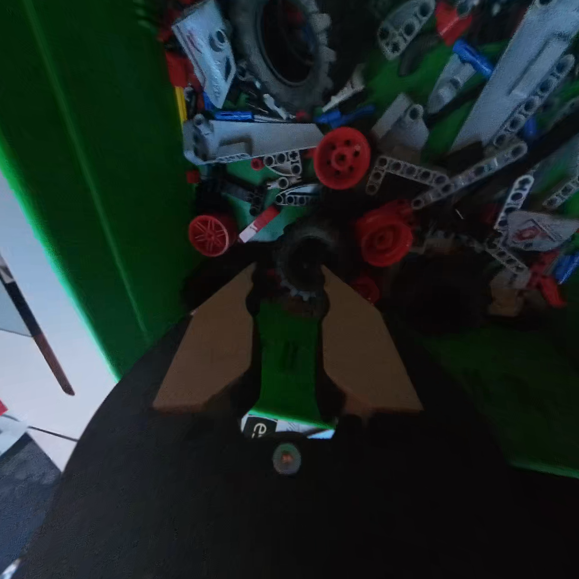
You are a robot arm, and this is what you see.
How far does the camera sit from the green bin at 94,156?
Roughly 11.0 centimetres
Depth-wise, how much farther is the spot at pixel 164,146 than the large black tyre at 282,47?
Roughly 3.2 centimetres
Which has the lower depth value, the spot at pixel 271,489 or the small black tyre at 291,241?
The spot at pixel 271,489
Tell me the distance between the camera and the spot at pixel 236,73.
Roughly 13.5 centimetres
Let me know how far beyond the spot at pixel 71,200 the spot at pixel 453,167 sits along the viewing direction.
Roughly 3.2 centimetres
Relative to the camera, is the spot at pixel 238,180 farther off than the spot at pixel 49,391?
No
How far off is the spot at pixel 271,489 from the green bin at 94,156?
Roughly 14.5 centimetres
